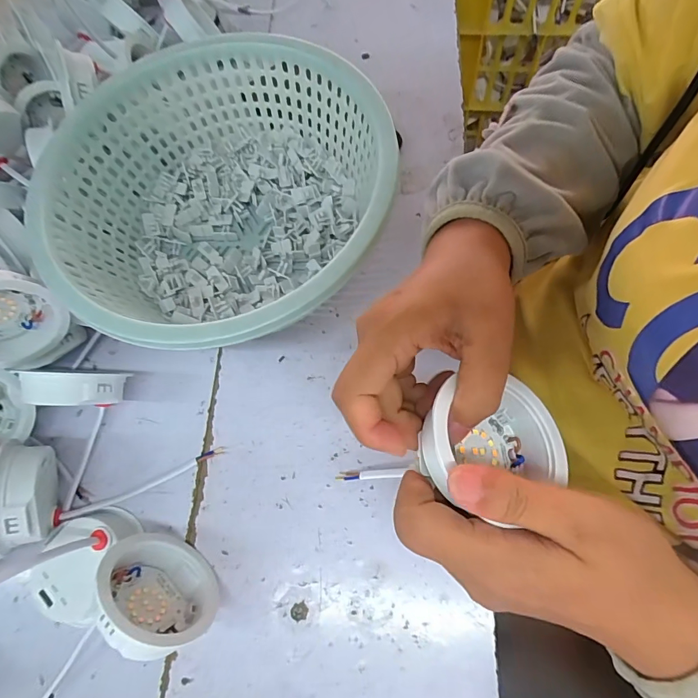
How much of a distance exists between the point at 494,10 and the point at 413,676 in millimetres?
790

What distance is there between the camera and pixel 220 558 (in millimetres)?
283

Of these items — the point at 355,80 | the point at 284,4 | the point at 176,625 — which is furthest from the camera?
the point at 284,4

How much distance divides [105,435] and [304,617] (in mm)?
198

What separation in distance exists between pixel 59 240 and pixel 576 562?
34.4 centimetres

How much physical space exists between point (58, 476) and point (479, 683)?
12.36 inches

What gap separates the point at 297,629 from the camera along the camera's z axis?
0.264 meters

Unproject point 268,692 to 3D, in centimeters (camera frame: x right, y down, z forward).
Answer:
(-4.9, 20.8, 25.5)

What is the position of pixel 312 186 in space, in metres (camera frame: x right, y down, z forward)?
(-0.030, -0.134, 0.347)

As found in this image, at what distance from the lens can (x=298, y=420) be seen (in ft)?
1.020

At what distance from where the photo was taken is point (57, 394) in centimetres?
27.1

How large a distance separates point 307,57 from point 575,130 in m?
0.196

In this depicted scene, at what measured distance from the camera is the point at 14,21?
0.412m

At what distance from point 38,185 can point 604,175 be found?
36.4 cm

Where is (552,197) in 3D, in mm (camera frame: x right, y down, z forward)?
(107, -80, 222)

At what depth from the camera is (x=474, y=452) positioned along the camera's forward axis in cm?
20.4

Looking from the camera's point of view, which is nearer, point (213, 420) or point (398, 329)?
point (398, 329)

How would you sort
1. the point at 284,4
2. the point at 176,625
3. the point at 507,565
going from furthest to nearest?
the point at 284,4 → the point at 176,625 → the point at 507,565

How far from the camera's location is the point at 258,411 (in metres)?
0.316

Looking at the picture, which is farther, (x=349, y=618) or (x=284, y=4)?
(x=284, y=4)

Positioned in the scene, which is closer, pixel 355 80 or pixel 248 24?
pixel 355 80

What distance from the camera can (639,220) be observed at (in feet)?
0.661

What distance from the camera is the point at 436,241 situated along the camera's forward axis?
240 mm
